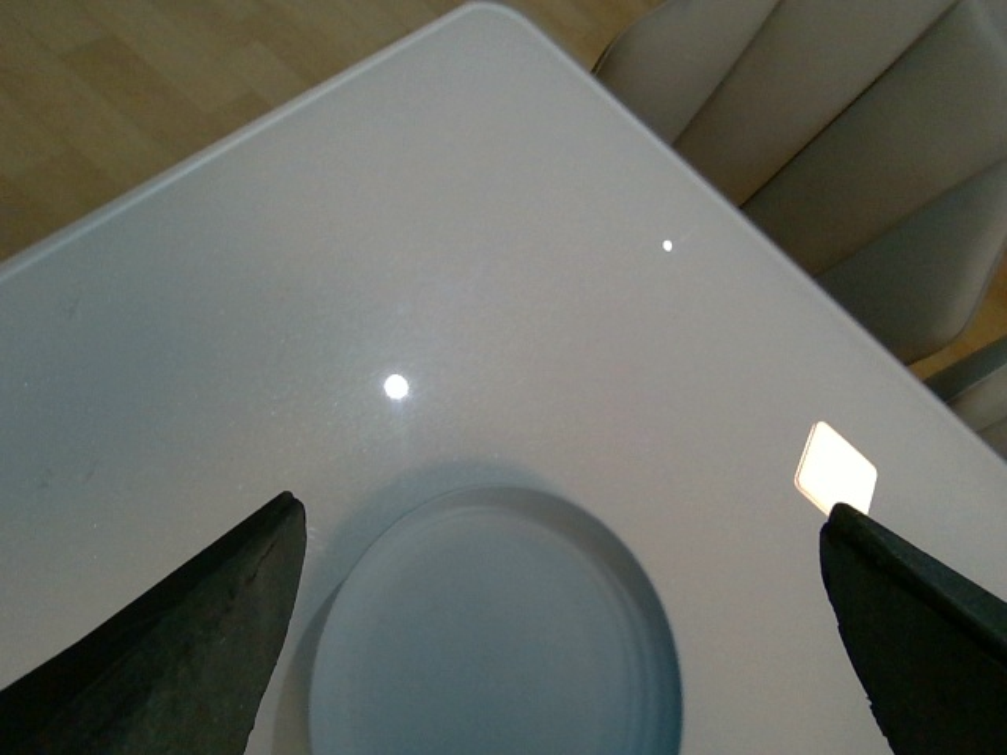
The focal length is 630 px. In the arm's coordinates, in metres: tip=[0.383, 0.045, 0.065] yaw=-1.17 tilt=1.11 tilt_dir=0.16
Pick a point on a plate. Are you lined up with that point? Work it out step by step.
Plate: at (497, 631)
Going straight down, the gripper lands at: (280, 667)
Error right in the image ~ 0.105 m
Error up in the image ~ 0.023 m
Image right, in the arm's axes = (cos(yaw), sin(yaw)) = (cos(-1.17), sin(-1.17)) = (0.390, -0.921)
Image up, in the arm's axes = (-sin(yaw), cos(yaw)) = (0.921, 0.390)
Move = error right * image right + error up * image up = 0.105 * (0.390, -0.921) + 0.023 * (0.921, 0.390) = (0.062, -0.088) m
Goal = tip + move = (0.383, 0.045) + (0.062, -0.088) = (0.445, -0.043) m
Length of the move = sqrt(0.062**2 + (-0.088)**2) = 0.108 m
Lined up (within 0.02 m)? 0.108 >= 0.02, so no
